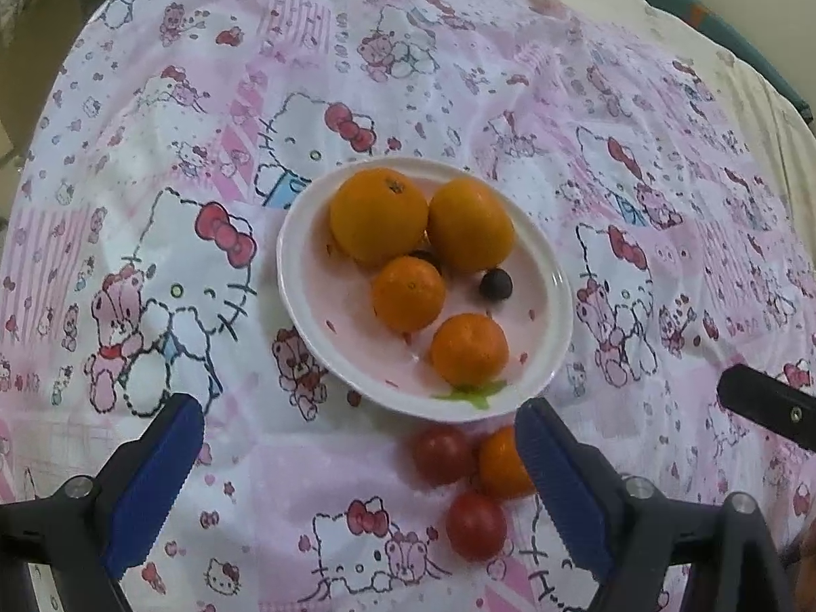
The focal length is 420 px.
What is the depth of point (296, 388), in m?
0.219
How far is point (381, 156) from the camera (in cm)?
29.7
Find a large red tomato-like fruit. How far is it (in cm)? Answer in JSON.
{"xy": [474, 520], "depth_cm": 18.3}
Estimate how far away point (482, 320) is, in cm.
23.1
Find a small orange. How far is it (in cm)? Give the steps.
Location: (470, 352)
Endpoints: (444, 379), (493, 320)
Apparent size = sqrt((493 - 444)**2 + (379 - 320)**2) = 77 px
Actual size ~ 4.4 cm
Distance = focal length * actual size / apparent size = 420 * 4.4 / 77 = 24.0 cm
